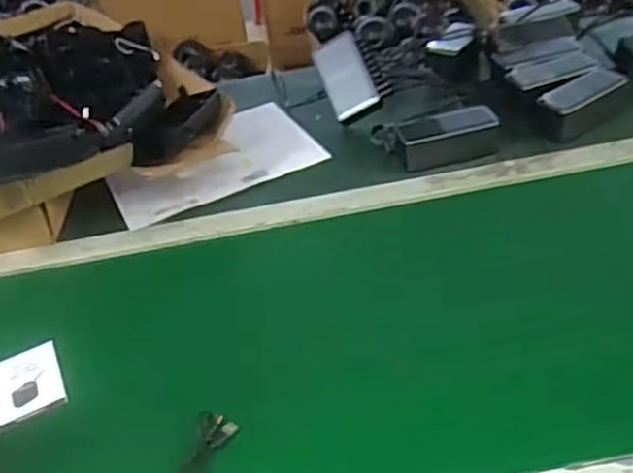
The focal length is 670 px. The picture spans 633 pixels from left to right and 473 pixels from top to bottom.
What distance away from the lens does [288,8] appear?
2434mm

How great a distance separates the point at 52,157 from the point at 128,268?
0.540 feet

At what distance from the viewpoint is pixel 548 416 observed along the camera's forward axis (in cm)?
89.5

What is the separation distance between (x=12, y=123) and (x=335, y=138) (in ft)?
1.422

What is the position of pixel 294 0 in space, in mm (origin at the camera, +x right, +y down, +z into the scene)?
(-79, -854, 2418)

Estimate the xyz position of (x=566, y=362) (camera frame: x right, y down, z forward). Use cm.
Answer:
(33.3, 16.9, 89.0)

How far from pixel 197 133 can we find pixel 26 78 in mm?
244

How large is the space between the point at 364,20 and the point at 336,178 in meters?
1.338

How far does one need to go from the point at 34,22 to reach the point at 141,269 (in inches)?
21.55

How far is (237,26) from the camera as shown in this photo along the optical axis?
2503 millimetres

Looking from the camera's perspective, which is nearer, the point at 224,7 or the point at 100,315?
the point at 100,315

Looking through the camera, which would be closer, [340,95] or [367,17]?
[340,95]

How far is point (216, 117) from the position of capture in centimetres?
88.0

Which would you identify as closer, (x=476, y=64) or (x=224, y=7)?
(x=476, y=64)

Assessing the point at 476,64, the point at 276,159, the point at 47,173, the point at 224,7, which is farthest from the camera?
the point at 224,7

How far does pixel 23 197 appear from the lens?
0.777 m

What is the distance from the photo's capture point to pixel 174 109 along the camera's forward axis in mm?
920

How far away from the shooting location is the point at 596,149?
868 mm

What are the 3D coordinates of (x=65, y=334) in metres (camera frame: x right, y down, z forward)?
(-0.316, 0.124, 0.842)

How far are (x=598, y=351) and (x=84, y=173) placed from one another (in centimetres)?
69.2

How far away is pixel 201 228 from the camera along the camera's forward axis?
0.843 m

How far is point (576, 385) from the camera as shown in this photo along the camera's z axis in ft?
2.917

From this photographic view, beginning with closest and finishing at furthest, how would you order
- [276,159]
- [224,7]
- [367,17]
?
[276,159] → [367,17] → [224,7]
